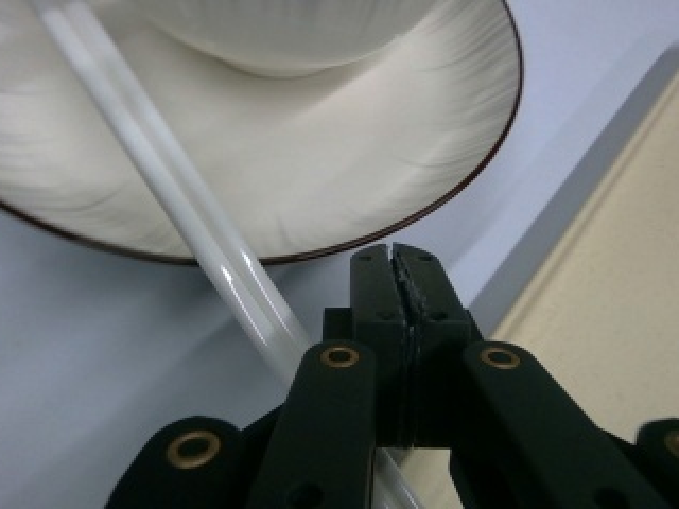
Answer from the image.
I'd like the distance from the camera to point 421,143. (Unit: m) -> Close to 0.150 m.
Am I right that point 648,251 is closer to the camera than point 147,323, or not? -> No.
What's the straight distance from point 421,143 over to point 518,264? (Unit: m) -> Somewhere around 0.051 m.
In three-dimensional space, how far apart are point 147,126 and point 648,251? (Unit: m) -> Around 0.163 m, point to point.
